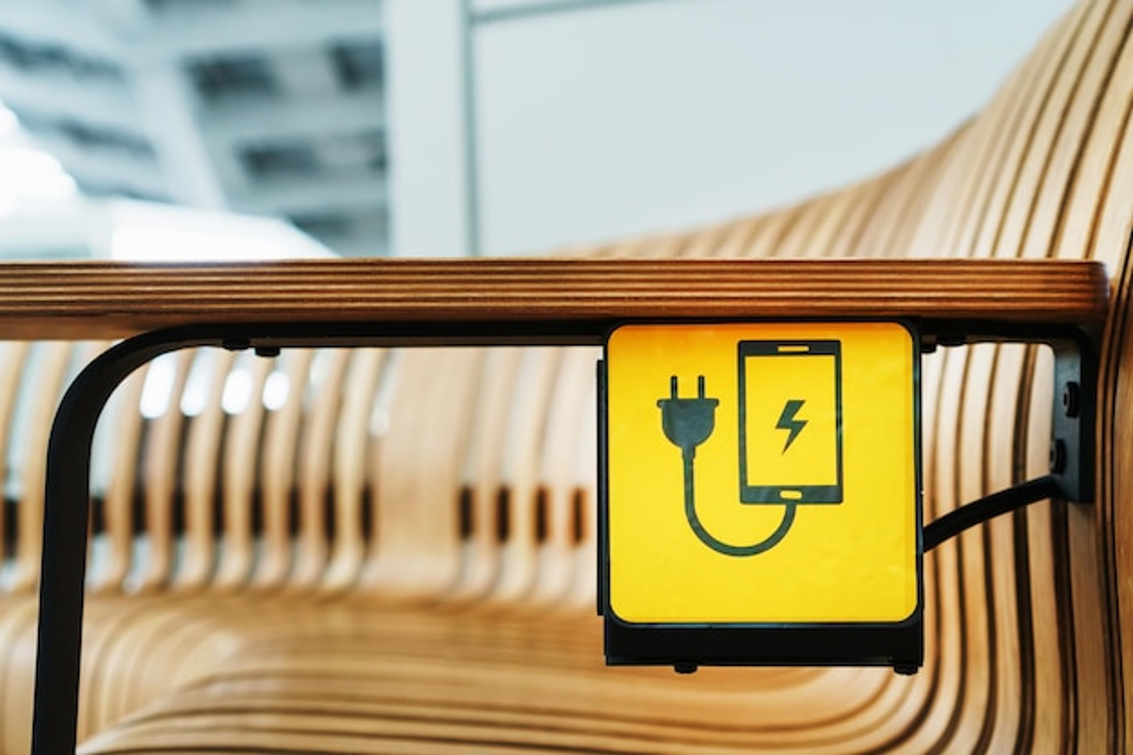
Question: What's the actual width across the yellow square sign near x=762, y=475?
Options: 22.5cm | 12.6cm
Answer: 12.6cm

Question: How far should the jaws open to grab the black cable near x=989, y=509? [cm]
Answer: 0.9cm

Question: Not the pixel distance, the real one: how far is the black cable near x=989, y=509 from the yellow square sign near x=762, y=475?
Options: 11.2cm | 21.2cm | 40.4cm
Answer: 11.2cm

